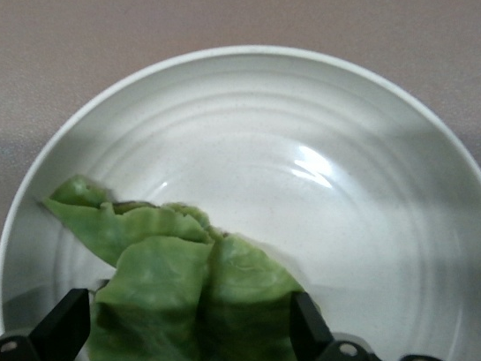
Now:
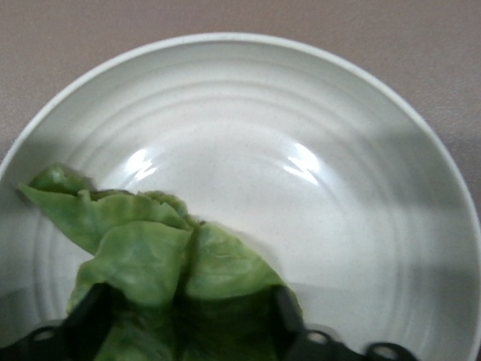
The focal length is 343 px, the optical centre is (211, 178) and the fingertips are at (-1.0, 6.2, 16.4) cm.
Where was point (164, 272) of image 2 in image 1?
[184, 286]
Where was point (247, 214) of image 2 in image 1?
[270, 225]
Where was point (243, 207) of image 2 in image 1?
[266, 219]
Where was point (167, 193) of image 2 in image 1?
[189, 205]
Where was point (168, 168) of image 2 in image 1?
[190, 179]
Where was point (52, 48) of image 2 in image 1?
[73, 57]
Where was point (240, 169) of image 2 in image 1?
[263, 181]
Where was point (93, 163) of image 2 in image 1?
[114, 174]
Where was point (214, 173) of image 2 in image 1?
[238, 185]
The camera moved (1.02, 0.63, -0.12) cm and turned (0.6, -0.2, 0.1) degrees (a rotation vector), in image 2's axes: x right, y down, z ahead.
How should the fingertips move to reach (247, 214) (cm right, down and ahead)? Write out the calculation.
Match in image 1: (270, 225)
Lens distortion: small
With the camera's turn undone = (270, 225) rotated by (-0.6, 0.2, -0.1) degrees = (271, 229)
Shift in x = 271 - 247 = 24 px
Pixels from centre = 271 - 211 = 60 px
Depth = (focal length * move right - pixels from centre * move ahead) / shift = (343 * 1.02 - 60 * (-0.12)) / 24 = (349.86 - (-7.2)) / 24 = 357.06 / 24 = 14.9 cm
Right of the camera = (x - centre x) * depth / focal length = (247 - 211) * 14.9 / 343 = 1.6 cm
Down from the camera = (y - centre y) * depth / focal length = (214 - 178) * 14.9 / 343 = 1.6 cm
Offset = (right, down, depth) - fingertips = (1.6, 1.6, 14.9) - (-1.0, 6.2, 16.4) = (2.6, -4.6, -1.5) cm
If I closed now, would that point be between the fingertips? no
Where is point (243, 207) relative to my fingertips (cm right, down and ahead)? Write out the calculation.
Match in image 1: (266, 219)
Lens distortion: small
With the camera's turn undone = (266, 219) rotated by (-0.6, 0.2, -0.1) degrees = (267, 223)
Shift in x = 267 - 243 = 24 px
Pixels from centre = 267 - 211 = 56 px
Depth = (focal length * move right - pixels from centre * move ahead) / shift = (343 * 1.02 - 56 * (-0.12)) / 24 = (349.86 - (-6.72)) / 24 = 356.58 / 24 = 14.9 cm
Right of the camera = (x - centre x) * depth / focal length = (243 - 211) * 14.9 / 343 = 1.4 cm
Down from the camera = (y - centre y) * depth / focal length = (207 - 178) * 14.9 / 343 = 1.3 cm
Offset = (right, down, depth) - fingertips = (1.4, 1.3, 14.9) - (-1.0, 6.2, 16.4) = (2.4, -4.9, -1.5) cm
If I closed now, would that point be between the fingertips? no
